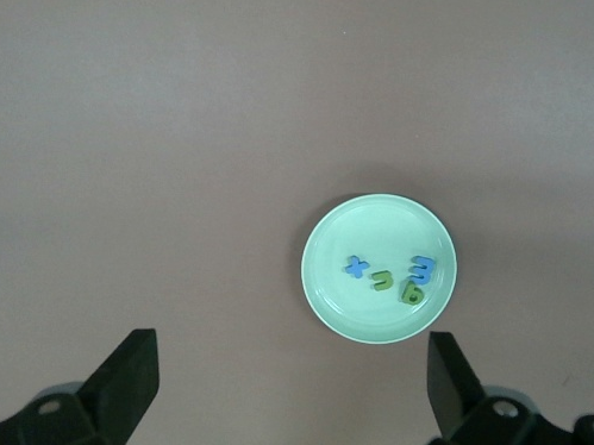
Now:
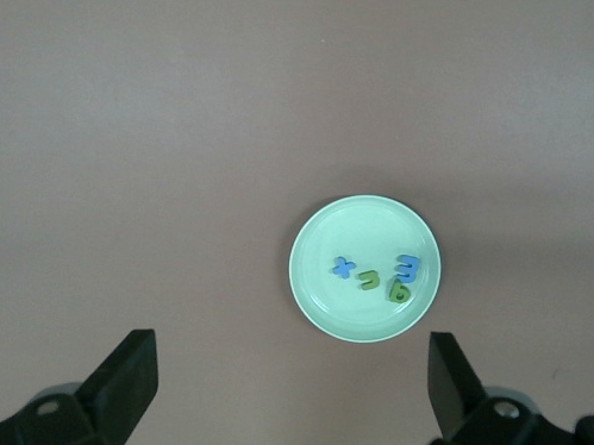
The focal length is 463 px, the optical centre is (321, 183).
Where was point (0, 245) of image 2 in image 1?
[4, 233]
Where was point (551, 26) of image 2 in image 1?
[581, 25]
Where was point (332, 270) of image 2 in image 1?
[345, 269]
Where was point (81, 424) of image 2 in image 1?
on the gripper
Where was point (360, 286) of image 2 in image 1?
[372, 286]
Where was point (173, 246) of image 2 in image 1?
[182, 240]
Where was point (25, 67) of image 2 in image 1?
[33, 49]
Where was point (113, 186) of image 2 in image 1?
[122, 176]
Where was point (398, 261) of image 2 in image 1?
[412, 262]
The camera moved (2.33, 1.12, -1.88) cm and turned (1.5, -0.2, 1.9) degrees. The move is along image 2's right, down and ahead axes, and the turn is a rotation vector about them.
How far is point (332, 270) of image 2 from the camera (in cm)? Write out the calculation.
In image 1: (345, 269)
Lens distortion: small
Corrected for the turn = (345, 269) rotated by (-1.5, 0.2, -1.9) degrees = (350, 281)
Parallax in x = 350 - 332 = 18 px
Pixels from centre = 350 - 321 = 29 px
Depth = (focal length * move right - pixels from centre * move ahead) / parallax = (463 * 2.33 - 29 * (-1.88)) / 18 = (1078.79 - (-54.52)) / 18 = 1133.31 / 18 = 63.0 cm
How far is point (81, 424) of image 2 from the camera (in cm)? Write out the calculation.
In image 1: it moves with the camera, so can't triangulate
Depth ~ 9.8 cm
